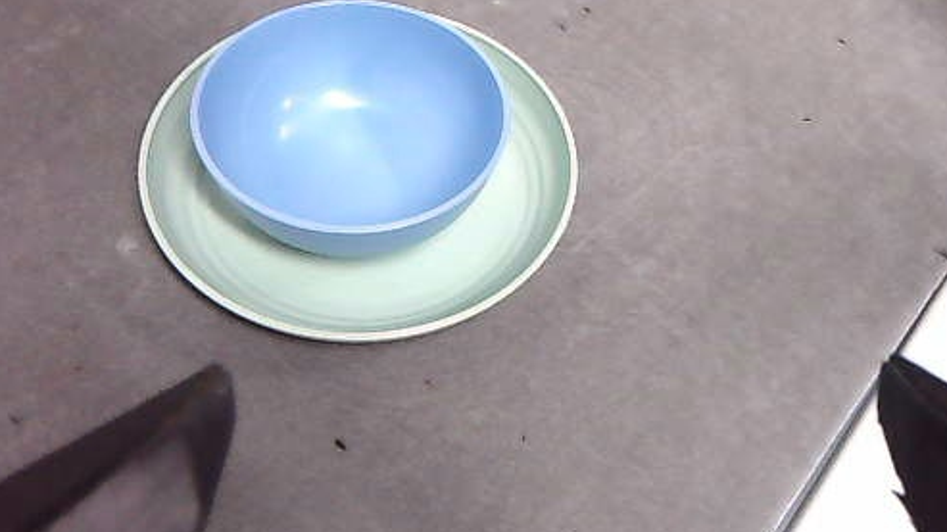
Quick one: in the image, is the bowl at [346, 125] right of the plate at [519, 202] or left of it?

Left

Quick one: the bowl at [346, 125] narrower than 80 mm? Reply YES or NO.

NO

